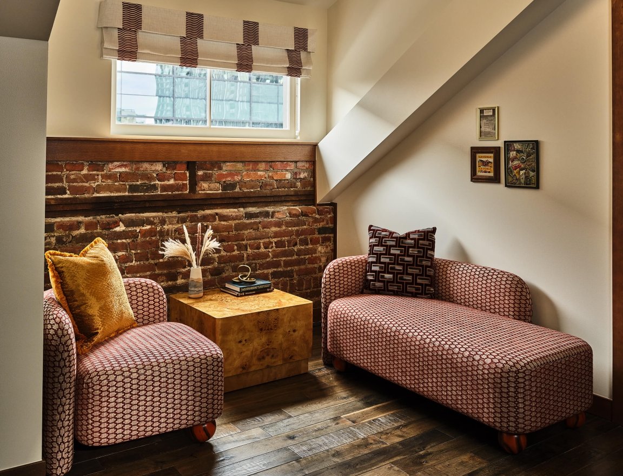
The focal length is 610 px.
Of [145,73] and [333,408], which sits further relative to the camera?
[145,73]

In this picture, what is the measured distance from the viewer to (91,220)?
12.3ft

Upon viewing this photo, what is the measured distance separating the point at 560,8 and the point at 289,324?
7.51ft

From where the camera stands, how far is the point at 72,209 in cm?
370

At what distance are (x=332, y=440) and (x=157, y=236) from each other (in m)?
1.87

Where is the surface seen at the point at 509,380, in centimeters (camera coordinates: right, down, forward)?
(87, 63, 267)

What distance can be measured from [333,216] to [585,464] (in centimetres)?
269

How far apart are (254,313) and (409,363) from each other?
93 centimetres

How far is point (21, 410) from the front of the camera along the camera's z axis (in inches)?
92.4

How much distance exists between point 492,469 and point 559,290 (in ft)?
3.75

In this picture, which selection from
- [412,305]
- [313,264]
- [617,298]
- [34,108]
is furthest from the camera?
[313,264]

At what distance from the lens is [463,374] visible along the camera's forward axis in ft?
9.38

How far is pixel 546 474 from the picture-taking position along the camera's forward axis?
2.54m

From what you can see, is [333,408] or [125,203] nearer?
[333,408]

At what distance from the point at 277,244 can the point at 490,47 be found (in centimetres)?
206

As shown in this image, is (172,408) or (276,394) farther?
(276,394)

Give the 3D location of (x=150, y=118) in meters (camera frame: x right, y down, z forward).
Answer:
(-1.08, -0.80, 4.07)

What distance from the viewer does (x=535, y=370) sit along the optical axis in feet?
8.78

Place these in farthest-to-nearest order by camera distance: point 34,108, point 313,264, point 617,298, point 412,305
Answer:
point 313,264, point 412,305, point 617,298, point 34,108

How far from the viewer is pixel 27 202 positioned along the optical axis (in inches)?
91.4

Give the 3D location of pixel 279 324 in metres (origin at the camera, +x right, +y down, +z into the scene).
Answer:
(-0.19, 0.52, 3.62)

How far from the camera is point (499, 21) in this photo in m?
3.19

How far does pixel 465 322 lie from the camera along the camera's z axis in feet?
10.5
